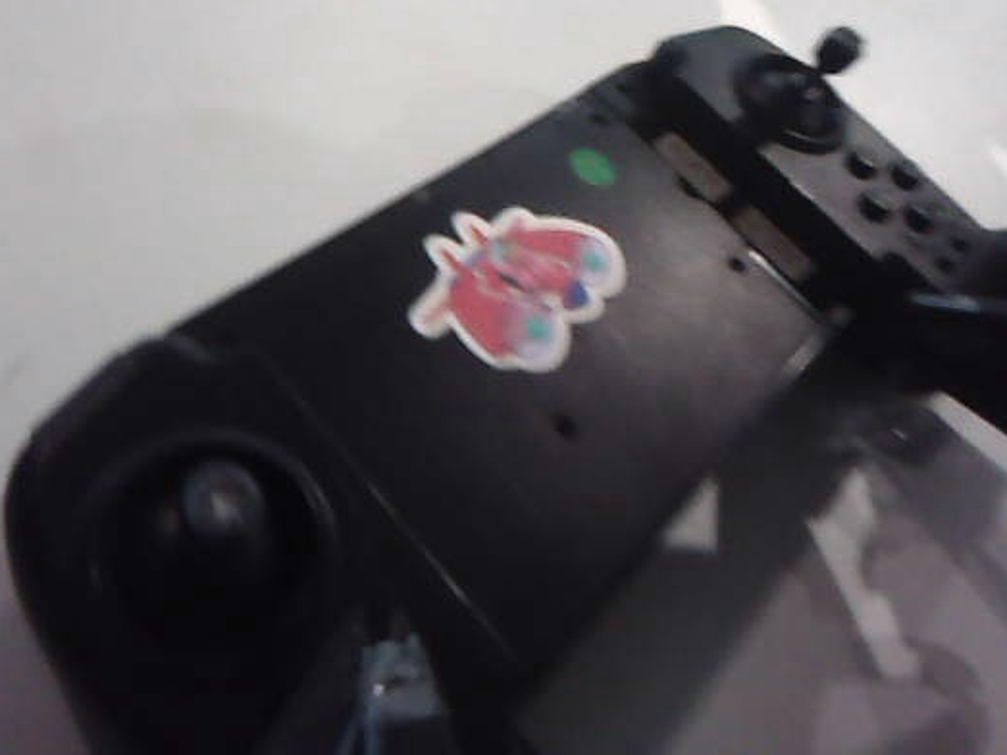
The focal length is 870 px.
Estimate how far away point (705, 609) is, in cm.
18.3
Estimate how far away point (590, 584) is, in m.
0.143
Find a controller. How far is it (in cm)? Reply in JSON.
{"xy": [438, 428], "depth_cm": 14.8}
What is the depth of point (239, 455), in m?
0.125
